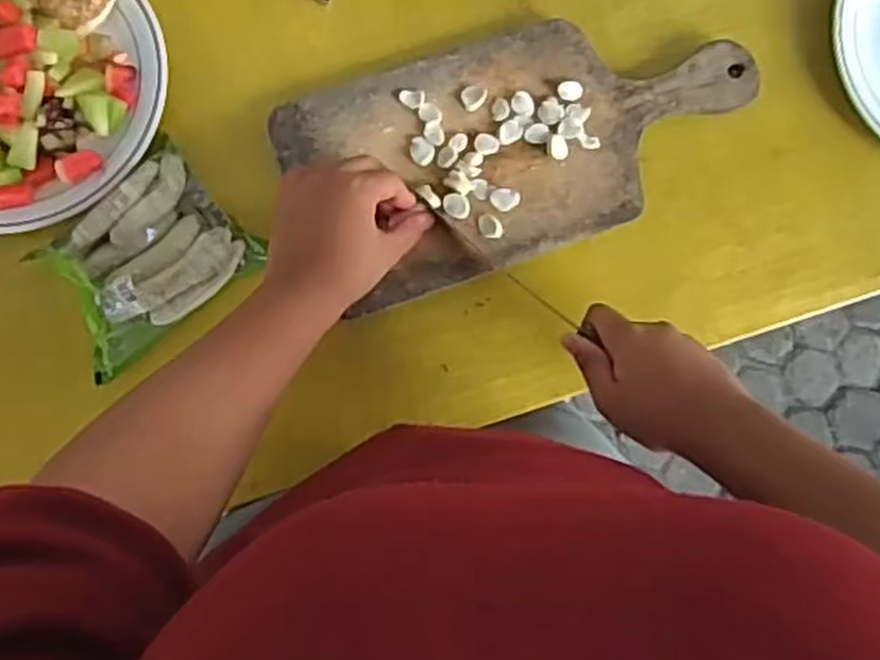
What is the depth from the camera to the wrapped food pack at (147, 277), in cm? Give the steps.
Opposite edges: (96, 385), (260, 242)
Physical size parallel to the image plane ≈ 15.2 cm
Size in the image = √((260 − 96)² + (385 − 242)²) = 218 px
Focal length ≈ 850 px
Depth = focal length × physical size ÷ size in the image = 850 × 15.2 ÷ 218 = 59.3 cm
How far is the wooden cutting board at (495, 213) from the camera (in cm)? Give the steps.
Opposite edges: (269, 137), (759, 75)
Physical size parallel to the image plane ≈ 37.3 cm
Size in the image = √((759 − 269)² + (137 − 75)²) = 494 px
Depth = focal length × physical size ÷ size in the image = 850 × 37.3 ÷ 494 = 64.2 cm
